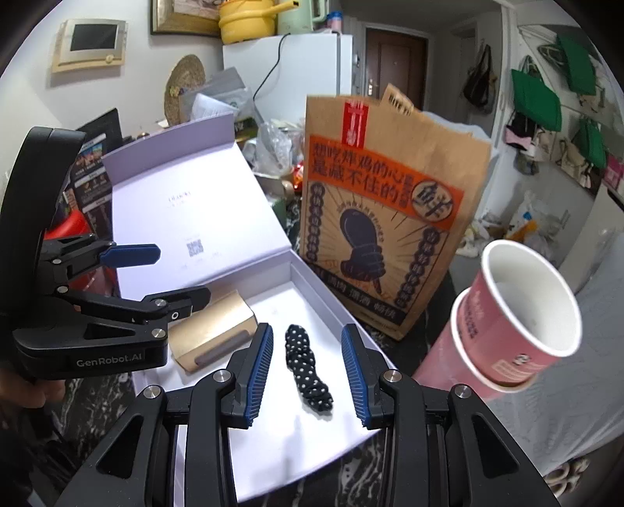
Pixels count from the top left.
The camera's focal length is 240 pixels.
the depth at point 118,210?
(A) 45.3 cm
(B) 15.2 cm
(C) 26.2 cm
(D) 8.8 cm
(C) 26.2 cm
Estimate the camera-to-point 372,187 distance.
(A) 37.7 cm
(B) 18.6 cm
(B) 18.6 cm
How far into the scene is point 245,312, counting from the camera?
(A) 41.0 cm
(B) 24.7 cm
(B) 24.7 cm
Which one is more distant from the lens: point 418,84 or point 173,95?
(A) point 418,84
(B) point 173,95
(A) point 418,84
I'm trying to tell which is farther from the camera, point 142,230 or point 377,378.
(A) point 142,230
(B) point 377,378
(A) point 142,230
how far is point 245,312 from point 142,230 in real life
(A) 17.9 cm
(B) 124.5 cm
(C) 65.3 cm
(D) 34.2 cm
(A) 17.9 cm
